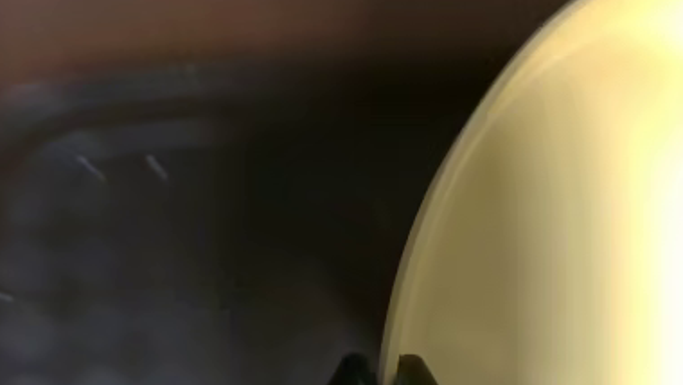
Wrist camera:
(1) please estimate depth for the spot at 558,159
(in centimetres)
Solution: 12.1
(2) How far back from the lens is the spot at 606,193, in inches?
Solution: 4.9
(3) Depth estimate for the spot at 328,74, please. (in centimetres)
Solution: 18.6
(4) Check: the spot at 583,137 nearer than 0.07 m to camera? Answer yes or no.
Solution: no
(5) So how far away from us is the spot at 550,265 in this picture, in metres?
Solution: 0.120
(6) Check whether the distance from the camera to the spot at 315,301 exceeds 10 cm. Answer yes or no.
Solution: yes
